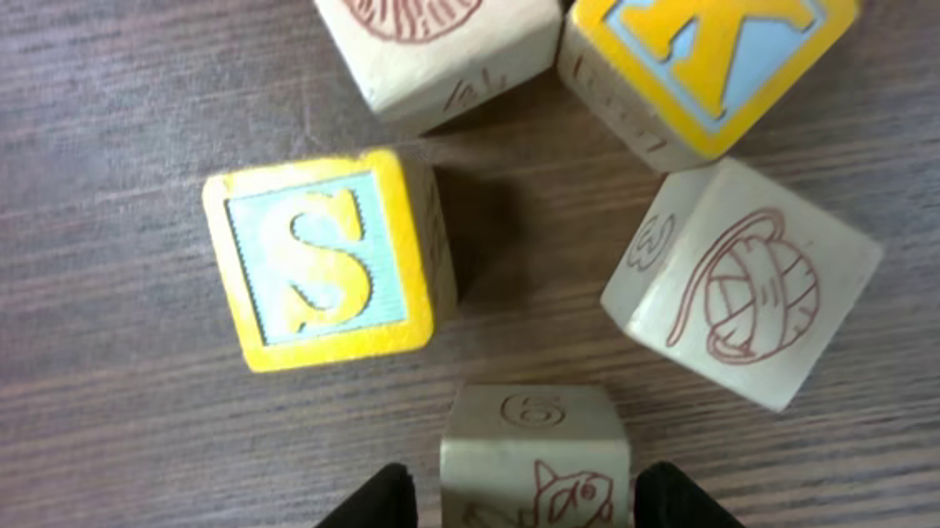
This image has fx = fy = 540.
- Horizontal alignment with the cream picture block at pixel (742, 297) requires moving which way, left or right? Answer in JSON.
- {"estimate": "right"}
